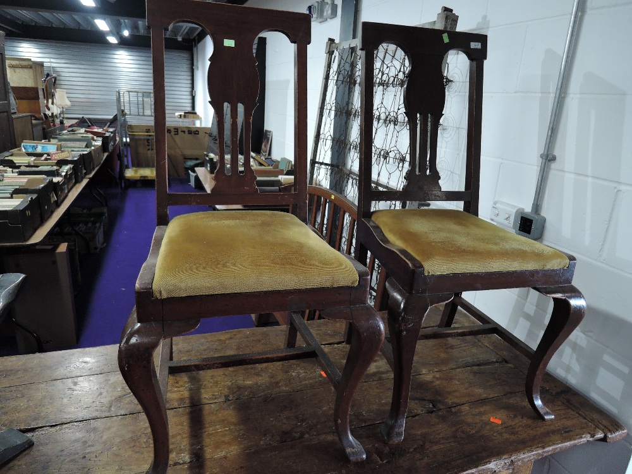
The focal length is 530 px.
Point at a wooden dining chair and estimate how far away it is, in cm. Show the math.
Location: (447, 234)
Endpoints: (397, 26), (542, 418)
Size in pixels = sqrt((542 - 397)**2 + (418 - 26)**2) = 418 px
Real size ~ 104.0 cm
Depth = focal length * real size / size in pixels = 530 * 104.0 / 418 = 131.9 cm
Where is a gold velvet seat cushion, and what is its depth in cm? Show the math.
Location: (245, 256)
Endpoints: (158, 256), (349, 261)
Size in pixels = sqrt((349 - 158)**2 + (261 - 256)**2) = 191 px
Real size ~ 41.1 cm
Depth = focal length * real size / size in pixels = 530 * 41.1 / 191 = 114.0 cm
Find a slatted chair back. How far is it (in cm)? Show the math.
Location: (423, 111)
Endpoints: (423, 28), (423, 200)
Size in pixels = 200 - 28 = 172 px
Real size ~ 47.5 cm
Depth = focal length * real size / size in pixels = 530 * 47.5 / 172 = 146.4 cm
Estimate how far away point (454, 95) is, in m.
1.86
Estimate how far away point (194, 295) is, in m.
1.08
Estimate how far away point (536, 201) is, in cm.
153.5
